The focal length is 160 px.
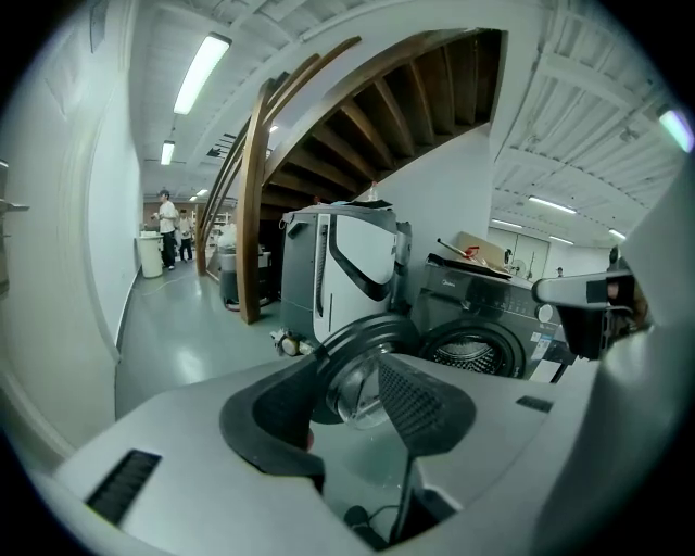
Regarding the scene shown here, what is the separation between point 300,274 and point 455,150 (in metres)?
2.398

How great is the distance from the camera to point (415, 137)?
1.564 m

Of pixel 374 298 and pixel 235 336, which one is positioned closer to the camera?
pixel 374 298

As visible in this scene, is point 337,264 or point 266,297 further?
point 266,297

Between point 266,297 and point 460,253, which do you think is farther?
point 266,297

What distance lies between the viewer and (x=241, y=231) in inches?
50.97

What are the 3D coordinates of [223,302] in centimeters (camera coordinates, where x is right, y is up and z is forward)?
(-162.3, -36.5, 180.3)

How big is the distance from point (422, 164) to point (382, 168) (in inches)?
21.15

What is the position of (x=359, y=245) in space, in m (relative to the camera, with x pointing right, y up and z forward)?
(0.056, 0.149, 0.859)

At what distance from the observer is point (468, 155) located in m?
1.573

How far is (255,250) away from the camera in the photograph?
142.5 cm

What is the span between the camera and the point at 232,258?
1.536 m

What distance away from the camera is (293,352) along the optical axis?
1.182 metres

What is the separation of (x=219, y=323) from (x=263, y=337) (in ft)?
1.917

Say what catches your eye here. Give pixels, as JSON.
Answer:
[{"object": "door", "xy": [364, 365]}]

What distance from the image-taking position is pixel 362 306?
0.915 metres

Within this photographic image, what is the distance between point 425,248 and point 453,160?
1.236 meters

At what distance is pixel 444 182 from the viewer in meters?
1.774
